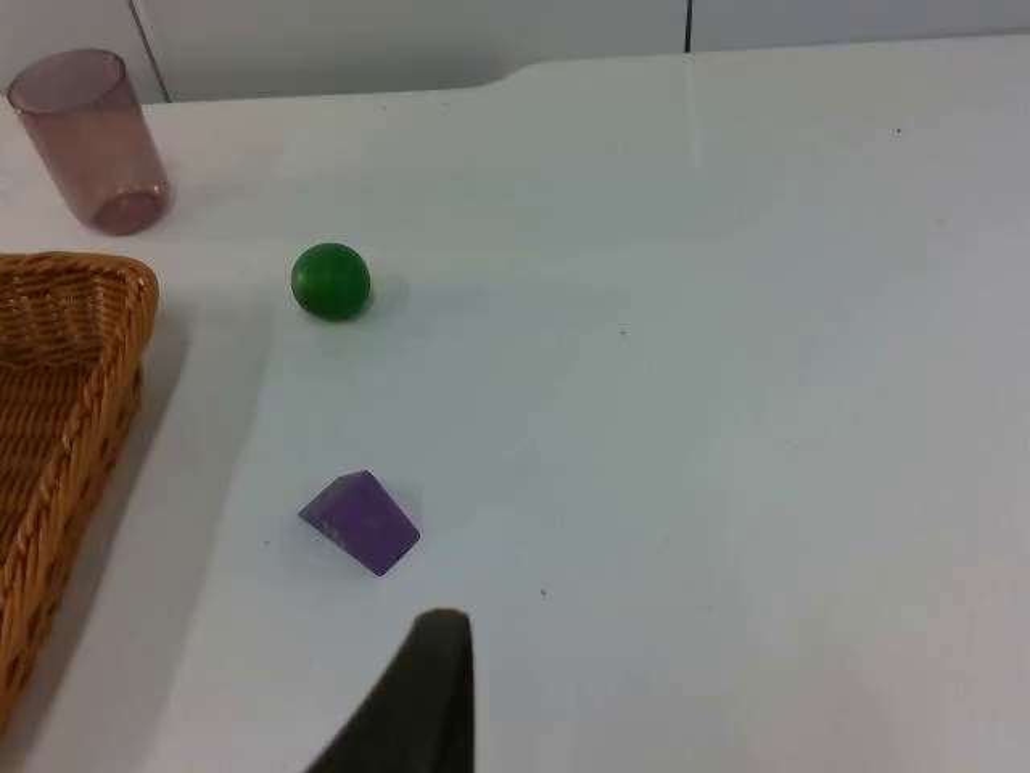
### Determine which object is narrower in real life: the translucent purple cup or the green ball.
the green ball

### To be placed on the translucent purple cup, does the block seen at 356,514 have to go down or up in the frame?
up

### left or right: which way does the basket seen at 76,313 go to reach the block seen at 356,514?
right

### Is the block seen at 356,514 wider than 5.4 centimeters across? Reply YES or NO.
NO

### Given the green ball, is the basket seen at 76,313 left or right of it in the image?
left

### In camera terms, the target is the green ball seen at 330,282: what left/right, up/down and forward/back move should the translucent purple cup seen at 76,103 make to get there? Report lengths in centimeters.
16.2 centimeters to the right, 11.4 centimeters down, 4.6 centimeters back

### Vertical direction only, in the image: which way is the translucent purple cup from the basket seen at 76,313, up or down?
up

